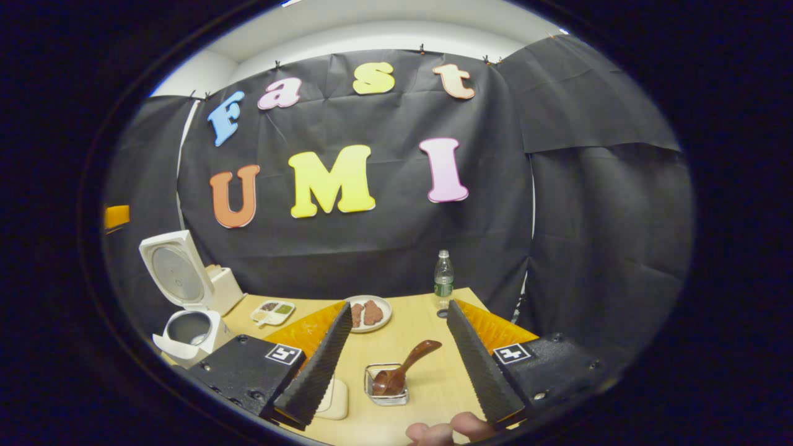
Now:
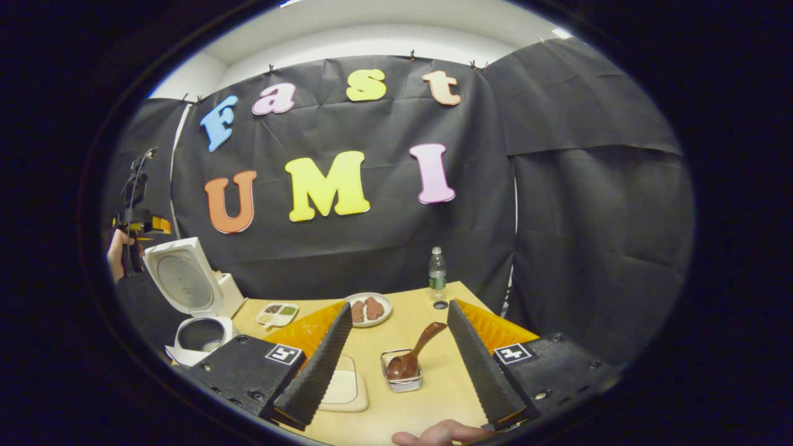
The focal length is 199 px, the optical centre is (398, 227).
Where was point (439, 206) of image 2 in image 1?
[451, 206]
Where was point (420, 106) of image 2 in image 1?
[431, 99]
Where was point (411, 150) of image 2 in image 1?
[421, 144]
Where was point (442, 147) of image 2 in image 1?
[455, 142]
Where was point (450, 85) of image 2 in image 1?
[462, 79]
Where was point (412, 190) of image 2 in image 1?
[421, 187]
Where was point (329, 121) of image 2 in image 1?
[334, 114]
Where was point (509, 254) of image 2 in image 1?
[524, 260]
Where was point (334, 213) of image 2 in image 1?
[338, 210]
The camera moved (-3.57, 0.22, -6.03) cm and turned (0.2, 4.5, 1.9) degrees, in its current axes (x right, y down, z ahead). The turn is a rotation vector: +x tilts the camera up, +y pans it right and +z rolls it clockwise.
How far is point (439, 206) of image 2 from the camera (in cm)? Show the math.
In image 1: (451, 206)
Lens distortion: small
Without the rotation = (451, 206) rotated by (-0.2, -4.5, -1.9) degrees = (434, 206)
Shift in x = 434 - 439 = -5 px, too small to triangulate
Depth by eye ~ 87.7 cm
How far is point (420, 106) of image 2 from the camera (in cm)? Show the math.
In image 1: (431, 99)
Lens distortion: too large to triangulate
Depth by eye ~ 83.1 cm
